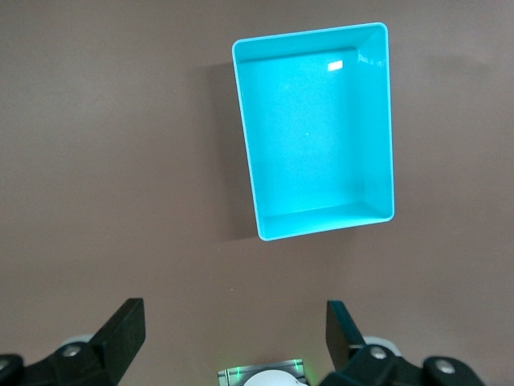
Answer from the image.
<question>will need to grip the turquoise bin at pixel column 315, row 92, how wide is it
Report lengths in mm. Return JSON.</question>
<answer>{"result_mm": 257}</answer>
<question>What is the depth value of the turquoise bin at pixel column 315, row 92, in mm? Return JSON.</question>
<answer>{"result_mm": 583}</answer>
